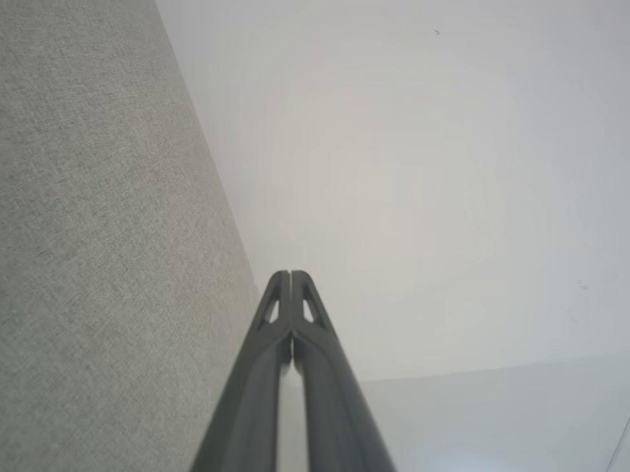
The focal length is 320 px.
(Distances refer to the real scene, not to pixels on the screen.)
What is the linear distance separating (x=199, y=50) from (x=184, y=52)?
0.025 m

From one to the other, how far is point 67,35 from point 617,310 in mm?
984

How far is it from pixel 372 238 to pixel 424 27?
368 mm

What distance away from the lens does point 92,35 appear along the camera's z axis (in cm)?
20.8

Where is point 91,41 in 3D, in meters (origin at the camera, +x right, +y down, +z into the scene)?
(-0.156, -0.136, 0.206)

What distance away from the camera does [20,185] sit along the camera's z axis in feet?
0.463

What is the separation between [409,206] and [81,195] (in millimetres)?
540

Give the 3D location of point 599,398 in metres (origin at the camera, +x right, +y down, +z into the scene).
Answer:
(0.710, 0.406, 0.822)

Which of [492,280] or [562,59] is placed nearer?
[562,59]

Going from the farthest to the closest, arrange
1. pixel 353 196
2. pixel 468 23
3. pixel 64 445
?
pixel 353 196 → pixel 468 23 → pixel 64 445

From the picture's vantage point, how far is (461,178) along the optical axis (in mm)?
581

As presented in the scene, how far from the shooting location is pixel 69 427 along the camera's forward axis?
14.7cm

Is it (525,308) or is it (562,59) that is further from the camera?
(525,308)

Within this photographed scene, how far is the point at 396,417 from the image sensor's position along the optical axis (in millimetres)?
882

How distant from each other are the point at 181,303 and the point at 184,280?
0.019m

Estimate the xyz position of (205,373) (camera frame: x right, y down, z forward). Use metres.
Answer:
(-0.090, 0.115, 0.264)

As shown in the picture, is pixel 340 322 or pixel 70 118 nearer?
pixel 70 118

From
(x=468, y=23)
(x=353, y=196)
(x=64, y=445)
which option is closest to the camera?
(x=64, y=445)

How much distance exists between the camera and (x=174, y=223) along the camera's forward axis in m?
0.261

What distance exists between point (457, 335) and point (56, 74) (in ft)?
2.697

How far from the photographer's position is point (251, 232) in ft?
2.187

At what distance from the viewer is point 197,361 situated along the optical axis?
10.09 inches

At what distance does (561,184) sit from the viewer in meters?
0.572
